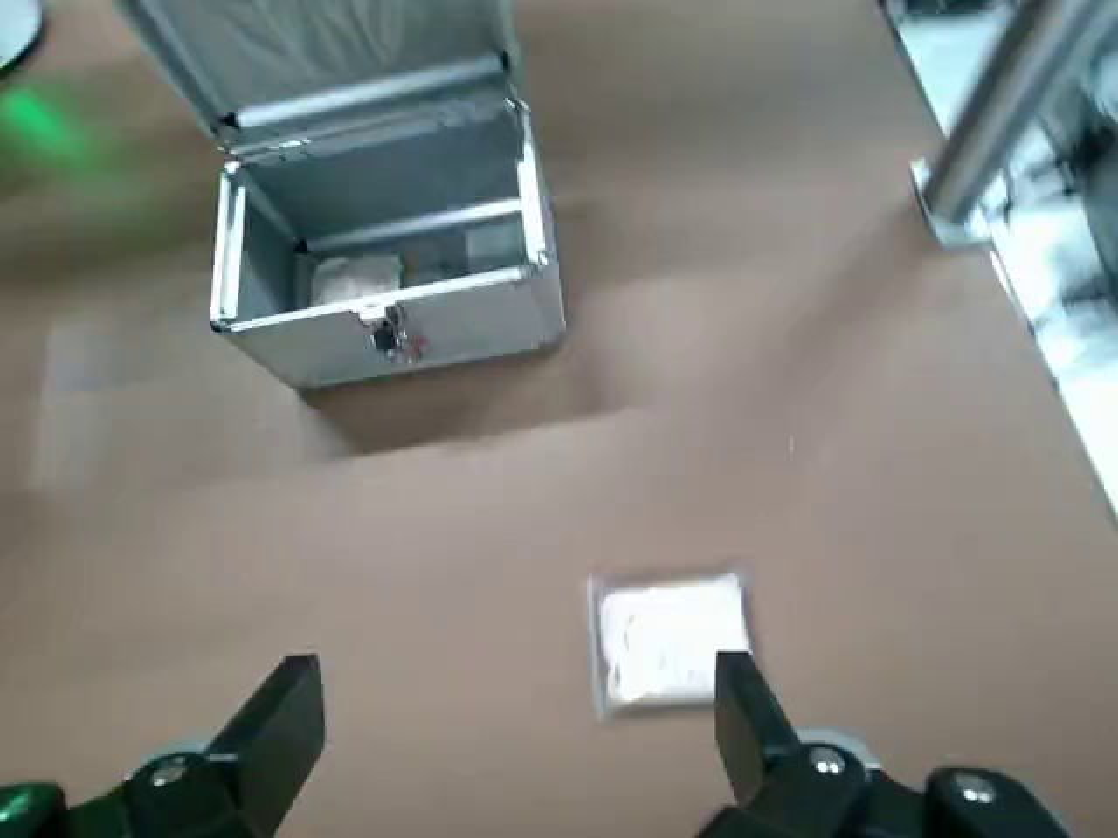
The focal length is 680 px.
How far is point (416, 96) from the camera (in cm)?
52.8
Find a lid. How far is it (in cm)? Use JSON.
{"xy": [262, 65], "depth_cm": 51.2}
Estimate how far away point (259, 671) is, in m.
0.513
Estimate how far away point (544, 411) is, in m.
0.553
